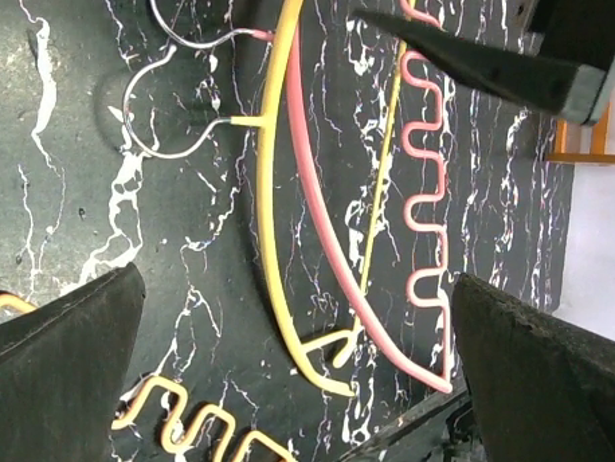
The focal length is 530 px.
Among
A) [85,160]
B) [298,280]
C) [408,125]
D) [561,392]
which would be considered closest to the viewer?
[561,392]

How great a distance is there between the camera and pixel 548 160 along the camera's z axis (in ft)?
2.258

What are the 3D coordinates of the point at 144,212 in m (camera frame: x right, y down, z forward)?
(-0.084, -0.009, 0.271)

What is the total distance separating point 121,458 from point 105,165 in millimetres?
158

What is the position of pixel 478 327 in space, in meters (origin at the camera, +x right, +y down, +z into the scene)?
(0.040, 0.022, 0.124)

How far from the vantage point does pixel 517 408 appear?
0.103 metres

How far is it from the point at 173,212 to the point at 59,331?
188mm

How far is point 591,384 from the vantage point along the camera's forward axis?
0.077 m

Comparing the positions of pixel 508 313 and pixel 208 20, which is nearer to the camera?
pixel 508 313

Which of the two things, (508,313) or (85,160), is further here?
(85,160)

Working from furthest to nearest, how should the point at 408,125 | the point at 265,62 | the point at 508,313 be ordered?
the point at 408,125 → the point at 265,62 → the point at 508,313

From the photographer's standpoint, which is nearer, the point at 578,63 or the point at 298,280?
the point at 578,63

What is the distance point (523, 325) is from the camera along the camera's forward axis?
100mm

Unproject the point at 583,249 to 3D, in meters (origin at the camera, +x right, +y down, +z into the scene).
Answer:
(0.430, 0.028, 0.823)

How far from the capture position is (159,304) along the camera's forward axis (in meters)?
0.287

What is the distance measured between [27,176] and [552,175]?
670mm

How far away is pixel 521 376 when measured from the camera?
0.101m

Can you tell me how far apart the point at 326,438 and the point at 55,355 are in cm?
35.9

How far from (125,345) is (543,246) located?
2.298 ft

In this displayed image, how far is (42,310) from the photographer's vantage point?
107 mm

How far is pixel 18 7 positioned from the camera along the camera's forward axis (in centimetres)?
21.2

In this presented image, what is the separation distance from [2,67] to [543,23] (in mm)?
251

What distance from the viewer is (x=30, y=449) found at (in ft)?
0.295
